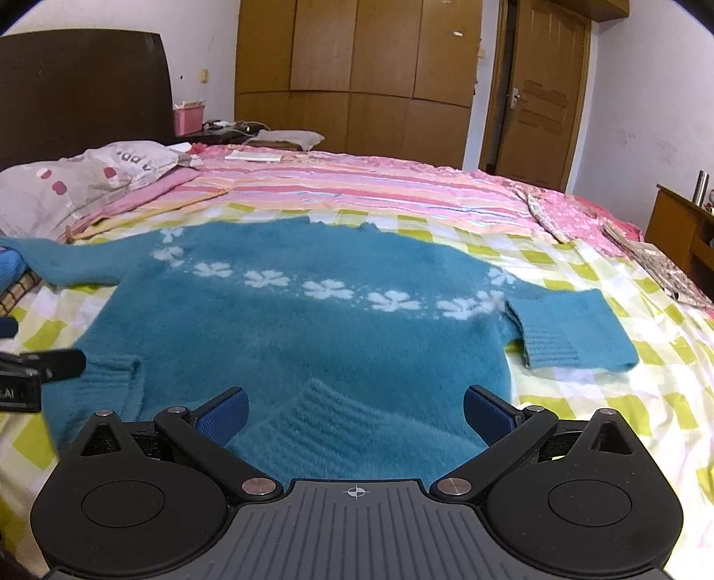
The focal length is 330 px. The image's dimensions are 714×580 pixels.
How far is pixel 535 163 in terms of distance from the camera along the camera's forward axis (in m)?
2.376

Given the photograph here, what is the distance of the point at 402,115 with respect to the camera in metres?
1.951

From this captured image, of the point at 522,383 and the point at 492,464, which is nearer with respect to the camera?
the point at 492,464

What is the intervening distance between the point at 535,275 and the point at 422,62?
2020 mm

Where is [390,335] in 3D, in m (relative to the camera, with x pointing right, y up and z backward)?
(0.030, -0.024, -0.303)

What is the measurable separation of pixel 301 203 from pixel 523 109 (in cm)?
246.0

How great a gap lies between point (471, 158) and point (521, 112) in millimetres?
610

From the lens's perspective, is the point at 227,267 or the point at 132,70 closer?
the point at 227,267

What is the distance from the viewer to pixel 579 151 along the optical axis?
7.563 feet

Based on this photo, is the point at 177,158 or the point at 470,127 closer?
the point at 177,158

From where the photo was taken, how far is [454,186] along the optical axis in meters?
0.889

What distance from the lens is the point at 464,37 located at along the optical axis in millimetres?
1568

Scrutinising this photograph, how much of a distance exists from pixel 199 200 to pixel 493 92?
258.0 cm

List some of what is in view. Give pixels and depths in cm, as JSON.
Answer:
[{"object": "door", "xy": [545, 89], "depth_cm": 197.1}, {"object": "hem", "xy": [321, 428], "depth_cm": 17.9}]

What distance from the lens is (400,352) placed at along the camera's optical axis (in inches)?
11.21

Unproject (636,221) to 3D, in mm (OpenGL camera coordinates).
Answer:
(1946, 610, -1655)

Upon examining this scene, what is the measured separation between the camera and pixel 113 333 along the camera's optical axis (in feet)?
0.863

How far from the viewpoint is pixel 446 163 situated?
2117 mm
